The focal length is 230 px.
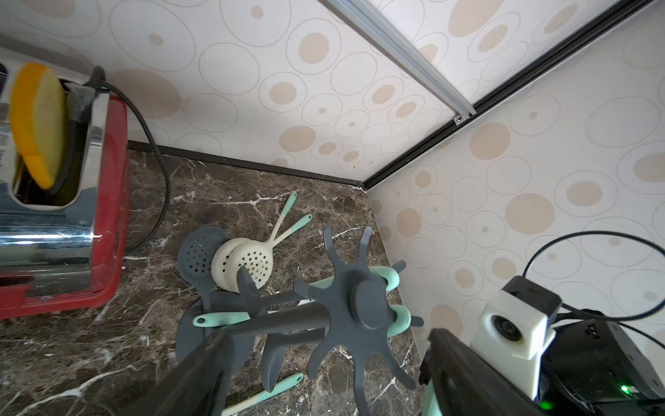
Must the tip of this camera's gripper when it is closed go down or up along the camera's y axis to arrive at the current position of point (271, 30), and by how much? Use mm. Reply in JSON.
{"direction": "up", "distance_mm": 324}

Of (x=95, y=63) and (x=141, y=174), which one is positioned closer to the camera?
(x=95, y=63)

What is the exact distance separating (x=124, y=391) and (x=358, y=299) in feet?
1.349

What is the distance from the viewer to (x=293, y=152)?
694 millimetres

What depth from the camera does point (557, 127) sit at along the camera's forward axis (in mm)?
595

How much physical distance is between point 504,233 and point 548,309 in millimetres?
617

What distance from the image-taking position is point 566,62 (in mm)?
589

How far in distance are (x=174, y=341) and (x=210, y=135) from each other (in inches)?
15.82

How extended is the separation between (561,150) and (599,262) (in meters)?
0.261

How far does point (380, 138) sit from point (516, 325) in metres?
0.655

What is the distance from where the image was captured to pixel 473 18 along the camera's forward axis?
457 millimetres

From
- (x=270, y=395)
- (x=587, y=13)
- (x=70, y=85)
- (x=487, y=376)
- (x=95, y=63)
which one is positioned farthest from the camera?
(x=587, y=13)

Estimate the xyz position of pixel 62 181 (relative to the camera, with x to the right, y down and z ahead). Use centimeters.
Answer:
(-28.3, -2.5, 24.5)

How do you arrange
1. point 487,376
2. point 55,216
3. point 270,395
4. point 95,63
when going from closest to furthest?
point 487,376, point 55,216, point 95,63, point 270,395

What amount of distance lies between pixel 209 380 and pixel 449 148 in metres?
0.872

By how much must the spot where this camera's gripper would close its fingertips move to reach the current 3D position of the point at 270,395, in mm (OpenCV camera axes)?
(-111, 280, 340)

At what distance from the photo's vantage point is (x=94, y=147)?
260 mm

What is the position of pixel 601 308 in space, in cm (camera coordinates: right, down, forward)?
(62.4, 21.6, 53.2)

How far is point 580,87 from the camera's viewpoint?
0.569m

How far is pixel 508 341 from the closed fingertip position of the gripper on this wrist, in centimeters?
16.6

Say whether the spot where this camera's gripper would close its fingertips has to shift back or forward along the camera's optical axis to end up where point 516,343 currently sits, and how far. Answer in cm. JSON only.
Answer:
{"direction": "forward", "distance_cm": 7.8}

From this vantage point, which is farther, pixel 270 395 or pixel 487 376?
pixel 270 395

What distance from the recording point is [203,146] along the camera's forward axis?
566 millimetres

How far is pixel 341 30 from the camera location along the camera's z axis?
1.356 feet

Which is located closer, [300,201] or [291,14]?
[291,14]

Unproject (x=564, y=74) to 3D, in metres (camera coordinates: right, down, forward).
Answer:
(0.596, -0.317, 0.590)

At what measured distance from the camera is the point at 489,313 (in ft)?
0.596
